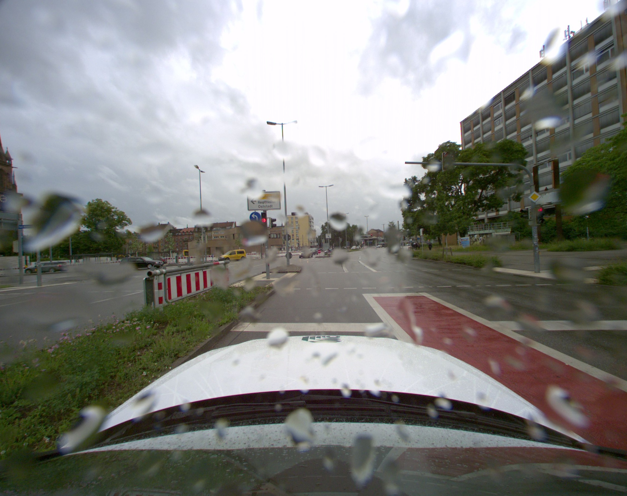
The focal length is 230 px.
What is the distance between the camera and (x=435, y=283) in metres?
9.31

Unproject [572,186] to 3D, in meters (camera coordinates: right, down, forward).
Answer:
(13.52, -3.14, 12.44)

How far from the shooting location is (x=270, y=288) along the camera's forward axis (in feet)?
28.6

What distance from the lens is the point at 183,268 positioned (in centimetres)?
561

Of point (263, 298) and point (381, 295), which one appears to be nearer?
point (263, 298)

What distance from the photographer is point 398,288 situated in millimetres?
8536

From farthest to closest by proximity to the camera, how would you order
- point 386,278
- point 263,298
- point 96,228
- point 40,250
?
point 96,228, point 40,250, point 386,278, point 263,298

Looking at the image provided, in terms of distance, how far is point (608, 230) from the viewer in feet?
95.6

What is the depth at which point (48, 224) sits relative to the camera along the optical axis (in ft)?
220

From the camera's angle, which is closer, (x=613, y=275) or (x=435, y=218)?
(x=613, y=275)

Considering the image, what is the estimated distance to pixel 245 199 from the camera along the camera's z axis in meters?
12.2

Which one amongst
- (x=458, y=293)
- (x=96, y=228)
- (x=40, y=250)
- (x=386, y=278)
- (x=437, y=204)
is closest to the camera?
(x=458, y=293)

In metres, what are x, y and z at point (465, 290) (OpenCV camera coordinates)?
(4.83, 1.43, 7.70)

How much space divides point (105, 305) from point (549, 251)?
30.9m

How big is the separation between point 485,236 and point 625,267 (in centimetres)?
2830

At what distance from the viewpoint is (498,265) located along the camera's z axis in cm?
1454

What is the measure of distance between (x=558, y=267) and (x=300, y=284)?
1319cm

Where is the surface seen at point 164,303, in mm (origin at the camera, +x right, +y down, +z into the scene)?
(-3354, 1223, 5125)

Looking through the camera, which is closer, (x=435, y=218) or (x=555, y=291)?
(x=555, y=291)

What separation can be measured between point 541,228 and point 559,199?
4.18 m

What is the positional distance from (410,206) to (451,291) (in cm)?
4452

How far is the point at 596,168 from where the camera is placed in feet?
38.8

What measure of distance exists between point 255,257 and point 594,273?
150 ft
